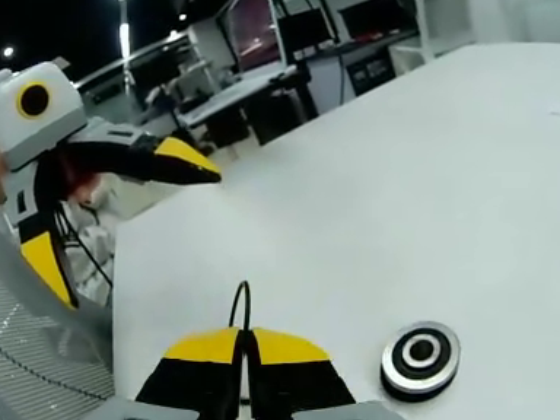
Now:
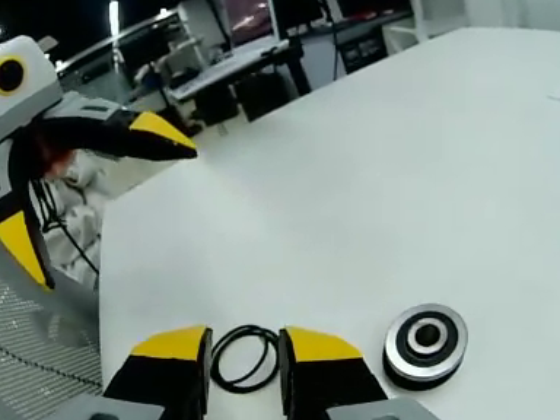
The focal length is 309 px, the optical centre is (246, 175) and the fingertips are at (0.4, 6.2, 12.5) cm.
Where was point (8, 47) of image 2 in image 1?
[32, 73]
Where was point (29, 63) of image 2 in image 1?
[54, 89]
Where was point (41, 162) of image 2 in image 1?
[65, 184]
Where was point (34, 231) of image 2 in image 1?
[59, 251]
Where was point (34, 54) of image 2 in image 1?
[59, 80]
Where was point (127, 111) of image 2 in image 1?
[151, 136]
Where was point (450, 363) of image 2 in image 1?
[443, 376]
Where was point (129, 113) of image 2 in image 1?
[153, 138]
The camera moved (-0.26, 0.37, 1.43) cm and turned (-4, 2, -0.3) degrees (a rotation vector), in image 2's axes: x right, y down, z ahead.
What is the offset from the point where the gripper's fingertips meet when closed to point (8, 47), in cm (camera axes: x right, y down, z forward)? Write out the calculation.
Match in image 1: (32, 73)
Lens distortion: too large to triangulate
Depth by eye ≈ 16.0 cm
Right of the camera ≈ -17.3 cm
Down from the camera ≈ -9.3 cm
From the fingertips = (right, down, depth) − fingertips = (-17.3, -9.3, 16.0) − (0.4, 6.2, 12.5) = (-17.7, -15.5, 3.5) cm
Between the fingers? no
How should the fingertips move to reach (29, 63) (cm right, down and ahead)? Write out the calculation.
Match in image 1: (54, 89)
Lens distortion: too large to triangulate
Depth by eye ≈ 17.6 cm
Right of the camera ≈ -16.0 cm
Down from the camera ≈ -8.3 cm
From the fingertips = (right, down, depth) − fingertips = (-16.0, -8.3, 17.6) − (0.4, 6.2, 12.5) = (-16.4, -14.5, 5.1) cm
Between the fingers? no
